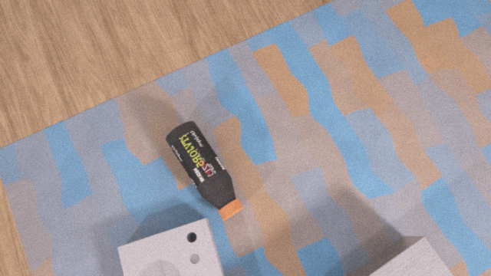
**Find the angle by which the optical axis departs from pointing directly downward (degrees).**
15 degrees.

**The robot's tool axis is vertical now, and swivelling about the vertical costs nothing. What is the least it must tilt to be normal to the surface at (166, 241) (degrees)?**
0 degrees.

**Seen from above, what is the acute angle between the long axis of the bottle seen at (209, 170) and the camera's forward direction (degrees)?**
32 degrees.

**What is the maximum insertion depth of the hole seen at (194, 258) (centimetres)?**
0.6 cm.

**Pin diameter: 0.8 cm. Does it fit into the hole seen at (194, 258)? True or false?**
True.

